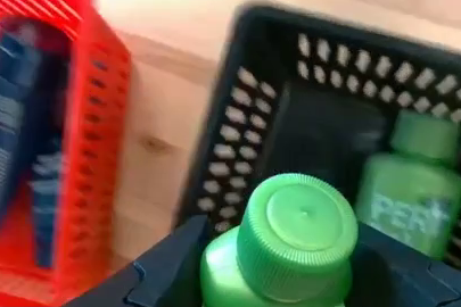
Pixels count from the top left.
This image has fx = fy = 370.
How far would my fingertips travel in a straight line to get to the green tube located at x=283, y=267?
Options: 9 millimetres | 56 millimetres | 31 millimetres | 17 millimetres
31 millimetres
